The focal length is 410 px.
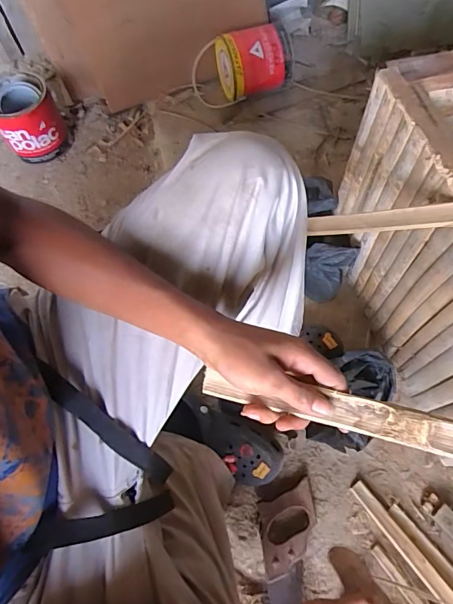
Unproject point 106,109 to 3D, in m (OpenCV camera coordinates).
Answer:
(-0.328, -0.526, 1.113)

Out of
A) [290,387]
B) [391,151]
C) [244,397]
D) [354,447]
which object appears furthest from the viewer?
[354,447]

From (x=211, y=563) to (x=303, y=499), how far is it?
0.217 meters

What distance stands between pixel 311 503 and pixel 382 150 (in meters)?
0.587

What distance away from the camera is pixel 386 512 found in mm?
713

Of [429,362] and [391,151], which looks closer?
[391,151]

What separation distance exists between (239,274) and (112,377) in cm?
17.8

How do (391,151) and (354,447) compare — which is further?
(354,447)

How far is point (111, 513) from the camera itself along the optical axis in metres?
0.449

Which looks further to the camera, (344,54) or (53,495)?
(344,54)

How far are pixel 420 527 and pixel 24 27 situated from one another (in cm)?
152.8

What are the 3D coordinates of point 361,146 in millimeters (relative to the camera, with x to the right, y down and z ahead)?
(215, -248, 640)

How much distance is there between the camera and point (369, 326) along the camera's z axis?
84.1 cm

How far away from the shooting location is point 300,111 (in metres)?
1.056

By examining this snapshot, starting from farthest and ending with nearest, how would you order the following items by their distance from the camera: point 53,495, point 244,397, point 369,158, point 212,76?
point 212,76 > point 369,158 > point 53,495 > point 244,397

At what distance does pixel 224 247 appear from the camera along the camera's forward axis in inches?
16.15

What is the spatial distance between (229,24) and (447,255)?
2.740 ft

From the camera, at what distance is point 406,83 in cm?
53.3

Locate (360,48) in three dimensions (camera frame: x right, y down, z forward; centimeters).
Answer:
(38.0, -72.1, 112.6)

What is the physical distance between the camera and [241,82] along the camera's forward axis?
0.980 m

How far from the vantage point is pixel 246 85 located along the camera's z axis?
0.980 metres

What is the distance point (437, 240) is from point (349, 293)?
0.334 meters

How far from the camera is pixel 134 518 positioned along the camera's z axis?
18.66 inches
